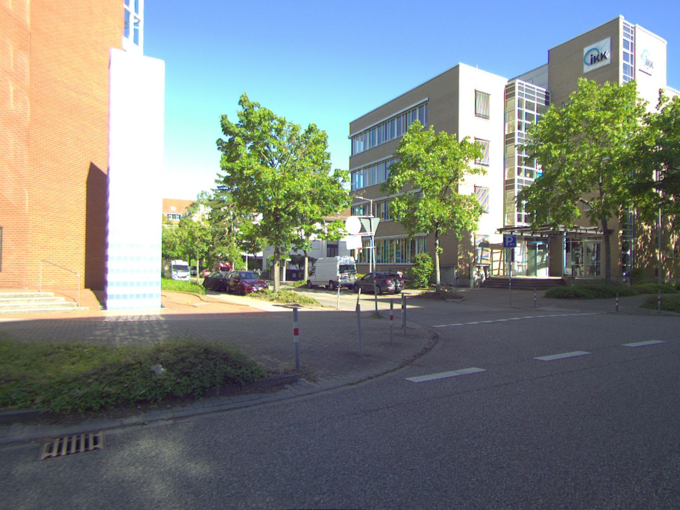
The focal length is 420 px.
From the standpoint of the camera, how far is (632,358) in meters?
7.21

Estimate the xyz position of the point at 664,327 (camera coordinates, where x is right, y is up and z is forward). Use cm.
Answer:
(856, -184, 1137)

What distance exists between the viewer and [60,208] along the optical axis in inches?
665

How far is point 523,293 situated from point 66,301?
20670mm

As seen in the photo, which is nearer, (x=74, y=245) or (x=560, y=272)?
(x=74, y=245)

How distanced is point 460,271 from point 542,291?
10210 mm

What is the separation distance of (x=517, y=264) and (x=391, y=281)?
1385cm

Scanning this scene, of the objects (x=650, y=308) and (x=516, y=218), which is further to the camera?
(x=516, y=218)

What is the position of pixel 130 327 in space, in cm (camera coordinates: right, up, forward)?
(-460, -154, 903)

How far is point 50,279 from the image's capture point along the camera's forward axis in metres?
16.4

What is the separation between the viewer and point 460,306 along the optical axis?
55.9 ft

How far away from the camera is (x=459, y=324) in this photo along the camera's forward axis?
11629mm

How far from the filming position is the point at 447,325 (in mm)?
11447

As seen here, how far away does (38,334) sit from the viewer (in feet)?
25.9

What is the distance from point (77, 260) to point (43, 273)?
1.74 metres

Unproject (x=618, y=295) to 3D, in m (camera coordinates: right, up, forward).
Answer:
(13.77, -1.92, 21.22)

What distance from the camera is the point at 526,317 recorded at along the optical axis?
1352 cm

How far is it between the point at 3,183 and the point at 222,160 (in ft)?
27.8

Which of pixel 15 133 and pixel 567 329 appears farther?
pixel 15 133

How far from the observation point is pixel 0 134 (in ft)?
51.4

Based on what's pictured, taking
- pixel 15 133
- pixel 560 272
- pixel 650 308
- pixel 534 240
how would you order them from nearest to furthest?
pixel 15 133
pixel 650 308
pixel 560 272
pixel 534 240

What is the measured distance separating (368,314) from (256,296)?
25.7 ft

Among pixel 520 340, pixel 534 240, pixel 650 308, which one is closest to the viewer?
pixel 520 340
